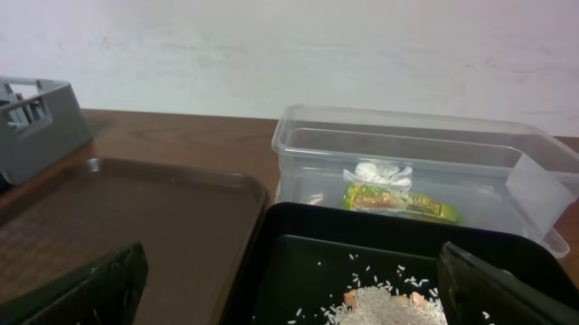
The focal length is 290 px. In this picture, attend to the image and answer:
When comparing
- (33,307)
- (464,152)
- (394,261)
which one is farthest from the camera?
(464,152)

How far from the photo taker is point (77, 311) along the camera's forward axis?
0.066 metres

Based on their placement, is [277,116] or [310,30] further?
[277,116]

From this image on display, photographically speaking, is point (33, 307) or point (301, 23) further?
point (301, 23)

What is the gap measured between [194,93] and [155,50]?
111 mm

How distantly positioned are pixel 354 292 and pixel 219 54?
495mm

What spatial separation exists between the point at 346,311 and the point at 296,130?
22.8 centimetres

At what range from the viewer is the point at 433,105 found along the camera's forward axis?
1.915 feet

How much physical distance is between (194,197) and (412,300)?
0.285 m

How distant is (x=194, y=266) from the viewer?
301 mm

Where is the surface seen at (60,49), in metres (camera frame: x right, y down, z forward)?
(-0.475, -0.236, 0.610)

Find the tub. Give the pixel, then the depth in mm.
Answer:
(507, 181), 335 mm

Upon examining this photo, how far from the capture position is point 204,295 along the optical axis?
0.273 meters

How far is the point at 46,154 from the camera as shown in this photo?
1.458ft

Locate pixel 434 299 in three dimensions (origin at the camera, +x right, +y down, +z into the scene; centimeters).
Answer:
(13.5, 12.6, 26.4)

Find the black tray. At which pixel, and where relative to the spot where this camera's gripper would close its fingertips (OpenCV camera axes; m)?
[298, 253], offset (0.014, 0.064, 0.220)

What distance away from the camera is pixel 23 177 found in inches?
16.11

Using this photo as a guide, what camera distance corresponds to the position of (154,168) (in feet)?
1.465

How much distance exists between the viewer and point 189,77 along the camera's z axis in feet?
2.000
